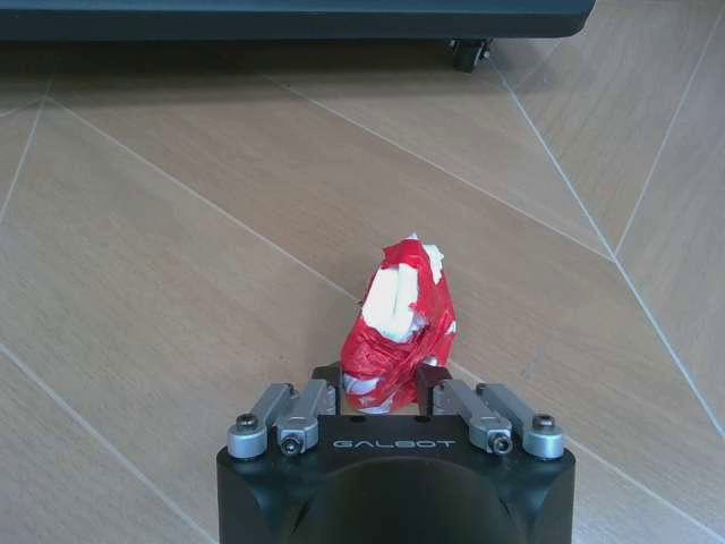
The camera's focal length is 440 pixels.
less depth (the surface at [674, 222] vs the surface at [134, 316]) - The surface at [134, 316].
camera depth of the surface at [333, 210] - 31.2 cm.
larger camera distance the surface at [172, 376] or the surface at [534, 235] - The surface at [534, 235].
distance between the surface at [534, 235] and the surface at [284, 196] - 18.1 cm.
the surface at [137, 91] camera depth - 36.3 cm.
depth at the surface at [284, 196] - 31.5 cm.
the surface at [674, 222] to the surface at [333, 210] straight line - 26.6 cm.
